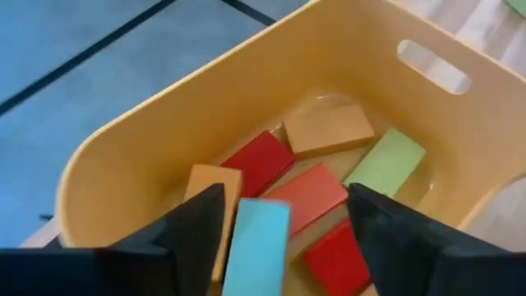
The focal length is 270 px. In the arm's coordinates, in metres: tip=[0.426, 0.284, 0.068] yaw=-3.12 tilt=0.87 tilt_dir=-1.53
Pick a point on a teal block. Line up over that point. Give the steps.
Teal block: at (258, 247)
Where the gripper would land: (286, 220)
Error right in the picture ≈ -0.014 m
Error up in the picture ≈ -0.014 m
Picture right, in the arm's axes = (cos(yaw), sin(yaw)) = (cos(-3.12), sin(-3.12)) = (-1.000, -0.022)
Picture up, in the arm's axes = (-sin(yaw), cos(yaw)) = (0.022, -1.000)
Move = error right × picture right + error up × picture up = -0.014 × (-1.000, -0.022) + (-0.014) × (0.022, -1.000) = (0.014, 0.014) m
New position = tip + move = (0.426, 0.284) + (0.014, 0.014) = (0.440, 0.298) m
Distance to move = √(0.014² + 0.014²) = 0.01980 m
Lined up before the move (within 0.02 m)? 0.01980 < 0.02, so yes
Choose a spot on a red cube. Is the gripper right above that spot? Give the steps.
Red cube: at (333, 257)
Where the gripper would land: (286, 220)
Error right in the picture ≈ 0.027 m
Error up in the picture ≈ -0.017 m
Picture right, in the arm's axes = (cos(yaw), sin(yaw)) = (cos(-3.12), sin(-3.12)) = (-1.000, -0.022)
Picture up, in the arm's axes = (-sin(yaw), cos(yaw)) = (0.022, -1.000)
Move = error right × picture right + error up × picture up = 0.027 × (-1.000, -0.022) + (-0.017) × (0.022, -1.000) = (-0.027, 0.016) m
New position = tip + move = (0.426, 0.284) + (-0.027, 0.016) = (0.399, 0.300) m
Distance to move = √((-0.027)² + 0.016²) = 0.031 m
Lined up (within 0.02 m)? 0.031 ≥ 0.02, so no
